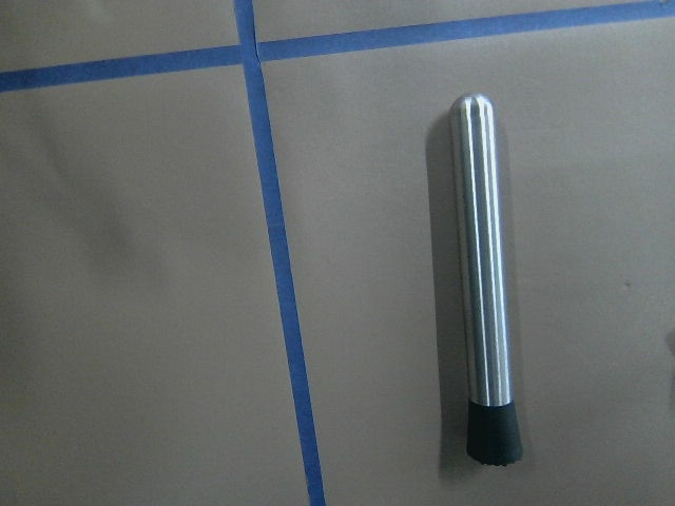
Quick one: depth of the surface at (277, 179)? No need to be exact.
Approximately 273 millimeters
Quick one: depth of the surface at (224, 129)? No need to be exact.
Approximately 267 millimeters
Quick one: depth of the surface at (490, 413)? No need to be exact.
Approximately 280 millimeters
Quick one: depth of the surface at (291, 344)? No need to be exact.
Approximately 287 millimeters
Quick one: depth of the surface at (379, 348)? No need to be exact.
Approximately 292 millimeters
Quick one: depth of the surface at (580, 121)? No need to be exact.
Approximately 282 millimeters
how far between the surface at (277, 179) and the surface at (291, 344)
No need to be exact.
Approximately 95 millimeters
The surface at (503, 131) is how far from the camera? No need to be exact.
Approximately 279 millimeters
